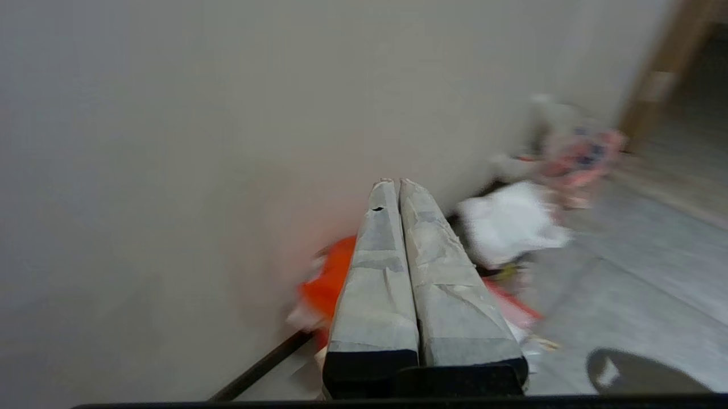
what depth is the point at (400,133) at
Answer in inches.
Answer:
25.5 inches.
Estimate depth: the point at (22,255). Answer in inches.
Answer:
16.2 inches.
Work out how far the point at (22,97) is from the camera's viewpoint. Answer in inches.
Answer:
14.6 inches.
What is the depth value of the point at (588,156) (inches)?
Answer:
41.6 inches.
